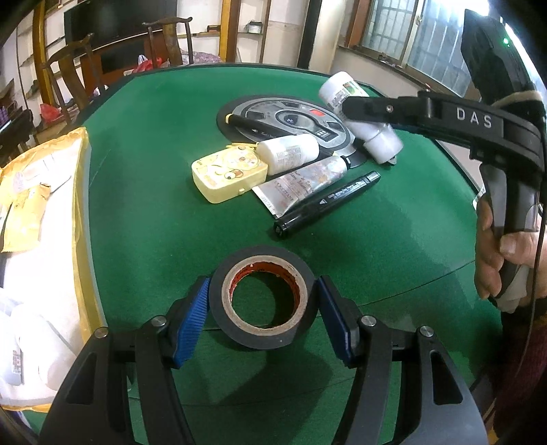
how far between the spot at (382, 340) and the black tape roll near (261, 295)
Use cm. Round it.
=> 8
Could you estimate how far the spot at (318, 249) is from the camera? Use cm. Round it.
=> 16
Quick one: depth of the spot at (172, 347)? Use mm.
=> 63
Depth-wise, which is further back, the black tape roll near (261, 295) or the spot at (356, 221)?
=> spot at (356, 221)
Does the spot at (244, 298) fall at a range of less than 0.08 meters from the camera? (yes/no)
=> No.
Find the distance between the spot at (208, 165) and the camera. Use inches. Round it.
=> 7
